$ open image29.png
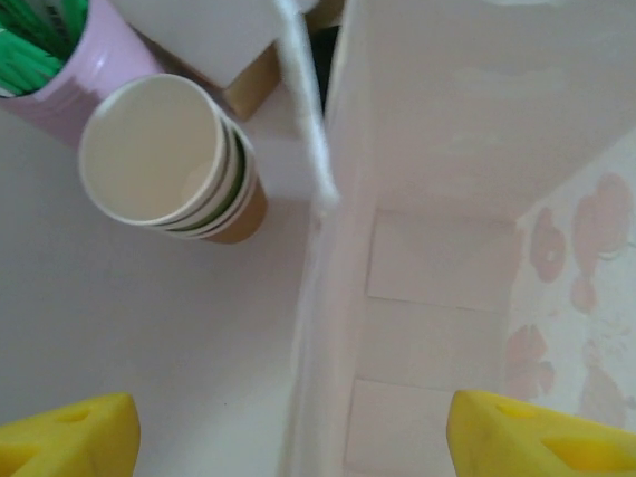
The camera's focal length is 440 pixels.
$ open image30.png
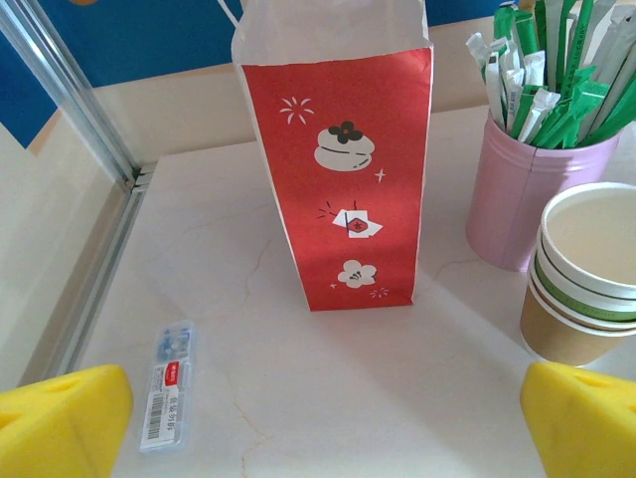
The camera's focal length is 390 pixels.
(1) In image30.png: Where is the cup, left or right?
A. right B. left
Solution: A. right
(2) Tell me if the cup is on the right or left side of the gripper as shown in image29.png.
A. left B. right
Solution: A. left
